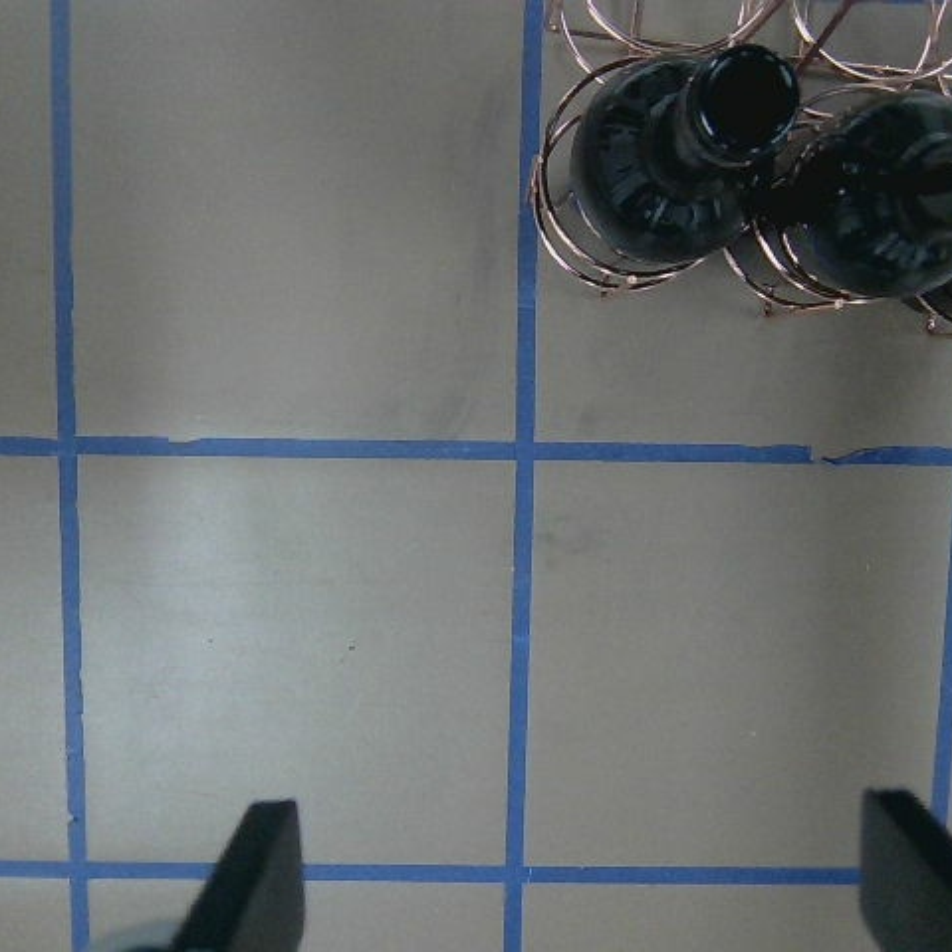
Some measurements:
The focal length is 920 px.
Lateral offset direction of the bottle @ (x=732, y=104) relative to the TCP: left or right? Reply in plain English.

In the photo, the bottle @ (x=732, y=104) is found to the right of the gripper.

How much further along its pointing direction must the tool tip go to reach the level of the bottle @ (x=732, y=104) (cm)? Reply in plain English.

In the pointing direction, the distance still to close between the jaws and the bottle @ (x=732, y=104) is 8.3 centimetres.

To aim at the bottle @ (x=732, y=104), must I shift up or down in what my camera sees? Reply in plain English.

To point right at the bottle @ (x=732, y=104), the image-frame shift for the gripper is up.

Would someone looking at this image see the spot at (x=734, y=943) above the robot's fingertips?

No.

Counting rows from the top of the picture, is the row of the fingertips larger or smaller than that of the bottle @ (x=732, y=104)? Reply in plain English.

The row number is larger for the fingertips.

